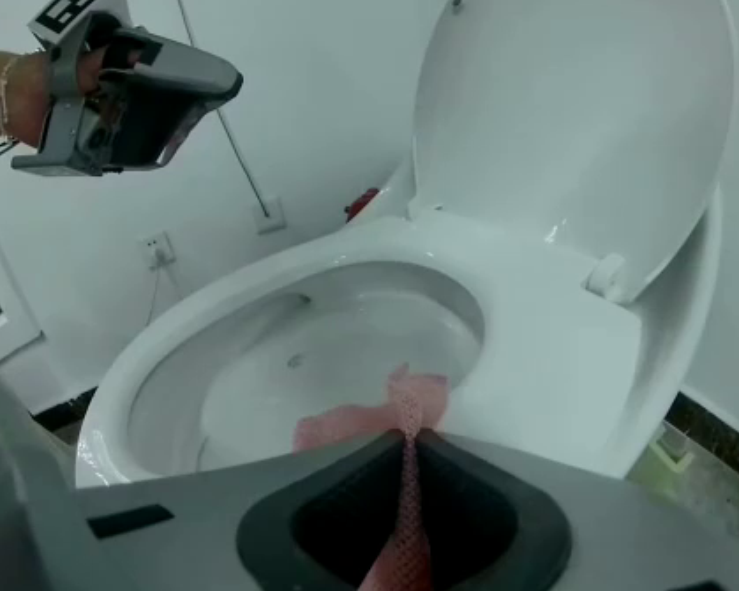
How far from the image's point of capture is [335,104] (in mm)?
734

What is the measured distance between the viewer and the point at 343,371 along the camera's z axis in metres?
0.35

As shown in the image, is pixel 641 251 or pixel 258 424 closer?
pixel 641 251

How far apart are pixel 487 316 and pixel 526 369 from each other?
0.06m

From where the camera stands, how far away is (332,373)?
13.73 inches

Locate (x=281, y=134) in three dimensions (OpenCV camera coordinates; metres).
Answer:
(-0.268, -0.466, 0.716)

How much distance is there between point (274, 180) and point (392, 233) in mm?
593

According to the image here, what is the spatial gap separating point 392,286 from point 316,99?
69.9 cm

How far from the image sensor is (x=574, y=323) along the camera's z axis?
138mm

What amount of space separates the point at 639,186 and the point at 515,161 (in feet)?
0.44

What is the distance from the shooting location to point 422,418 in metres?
0.11

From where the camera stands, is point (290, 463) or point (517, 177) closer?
point (290, 463)

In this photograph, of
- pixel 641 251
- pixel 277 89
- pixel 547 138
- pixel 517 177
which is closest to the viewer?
pixel 641 251

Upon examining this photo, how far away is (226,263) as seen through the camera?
0.80 metres

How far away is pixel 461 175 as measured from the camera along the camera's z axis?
1.038 ft

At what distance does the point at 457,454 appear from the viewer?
3.14 inches

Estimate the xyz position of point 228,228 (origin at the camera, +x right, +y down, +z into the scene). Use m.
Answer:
(-0.424, -0.199, 0.762)

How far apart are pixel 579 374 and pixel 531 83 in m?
0.29

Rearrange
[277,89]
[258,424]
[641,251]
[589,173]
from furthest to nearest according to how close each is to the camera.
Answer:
[277,89] → [258,424] → [589,173] → [641,251]

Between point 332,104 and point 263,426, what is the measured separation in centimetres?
85.3

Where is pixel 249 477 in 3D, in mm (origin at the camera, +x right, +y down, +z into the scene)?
(-37, 53, 69)

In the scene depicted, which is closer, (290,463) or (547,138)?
(290,463)

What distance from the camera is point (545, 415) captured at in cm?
10.4
